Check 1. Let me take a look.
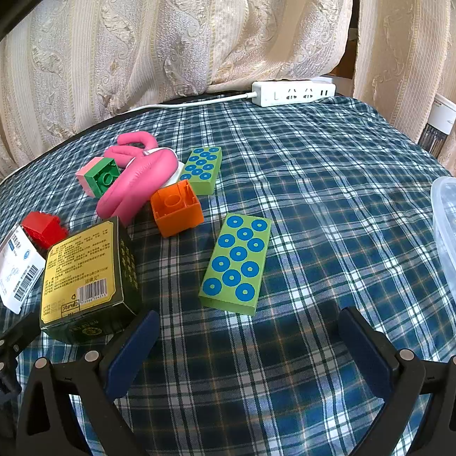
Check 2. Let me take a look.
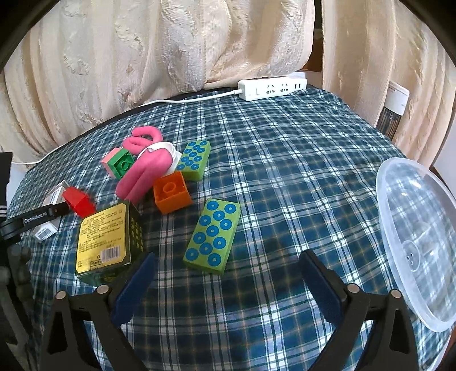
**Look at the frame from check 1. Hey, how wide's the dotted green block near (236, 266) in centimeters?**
approximately 3.1 centimeters

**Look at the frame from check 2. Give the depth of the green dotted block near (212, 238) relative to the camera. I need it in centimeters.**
approximately 13.2 centimeters

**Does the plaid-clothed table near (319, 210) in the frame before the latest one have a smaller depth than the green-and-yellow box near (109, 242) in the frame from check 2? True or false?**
false

